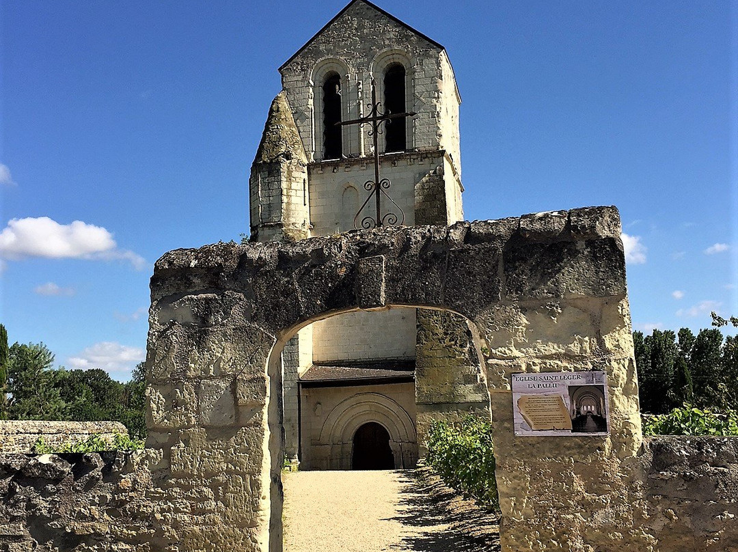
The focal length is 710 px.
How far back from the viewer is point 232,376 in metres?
5.17

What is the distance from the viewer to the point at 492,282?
4793mm

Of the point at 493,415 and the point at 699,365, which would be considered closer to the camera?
the point at 493,415

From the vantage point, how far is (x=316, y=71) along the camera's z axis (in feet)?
66.6

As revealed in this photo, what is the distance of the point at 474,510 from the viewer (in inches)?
363

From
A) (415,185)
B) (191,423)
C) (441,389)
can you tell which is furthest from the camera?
(415,185)

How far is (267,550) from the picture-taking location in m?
5.02

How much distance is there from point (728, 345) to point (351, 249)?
1156 cm

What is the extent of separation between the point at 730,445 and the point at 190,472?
3610mm

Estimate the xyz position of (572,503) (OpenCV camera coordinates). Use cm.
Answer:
(129, 144, 449)

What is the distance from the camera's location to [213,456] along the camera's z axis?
5.10 metres

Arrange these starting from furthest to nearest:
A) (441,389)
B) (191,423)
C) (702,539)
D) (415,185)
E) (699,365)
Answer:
(699,365) > (415,185) > (441,389) > (191,423) > (702,539)

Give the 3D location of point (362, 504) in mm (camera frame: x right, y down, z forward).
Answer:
(-97, 3411, 10562)

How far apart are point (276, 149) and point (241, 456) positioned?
14582mm

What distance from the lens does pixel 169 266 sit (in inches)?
217

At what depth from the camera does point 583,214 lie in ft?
15.4

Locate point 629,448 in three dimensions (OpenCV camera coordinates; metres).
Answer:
(1.64, 1.09, 4.46)

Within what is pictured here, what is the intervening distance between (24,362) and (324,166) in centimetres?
2024

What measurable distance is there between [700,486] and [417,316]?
12075 mm

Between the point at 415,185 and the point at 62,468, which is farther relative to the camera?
the point at 415,185

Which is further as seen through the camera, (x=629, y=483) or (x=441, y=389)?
(x=441, y=389)

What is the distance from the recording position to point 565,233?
471 cm

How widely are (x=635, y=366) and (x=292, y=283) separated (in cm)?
243
